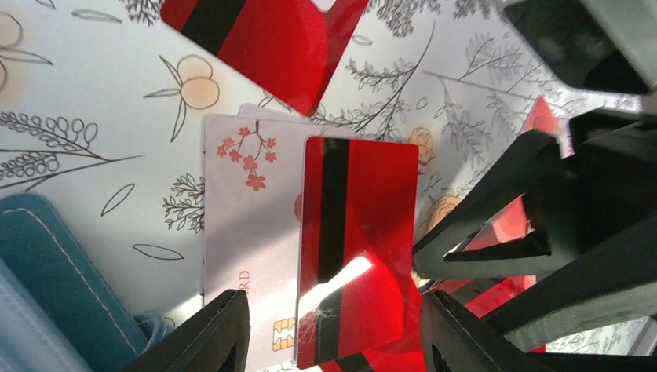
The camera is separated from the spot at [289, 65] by 11.1 cm.
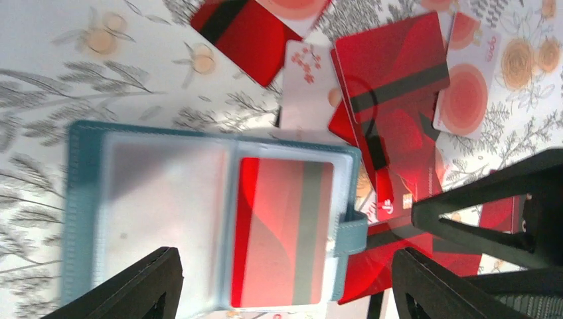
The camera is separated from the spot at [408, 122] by 20.1 cm.
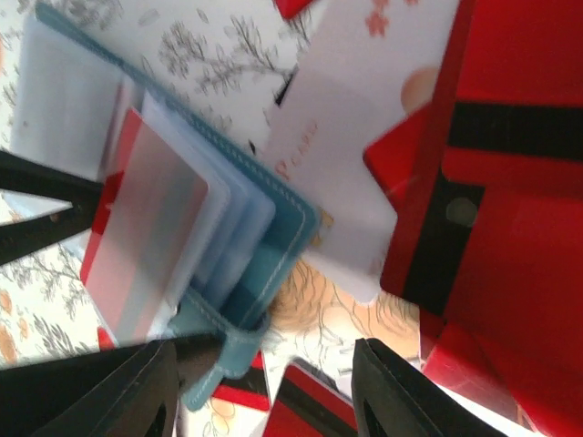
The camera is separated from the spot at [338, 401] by 12.4 cm.
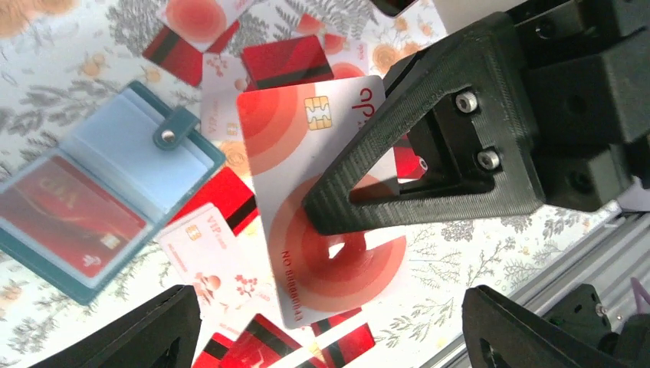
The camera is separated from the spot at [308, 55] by 35.4 cm.
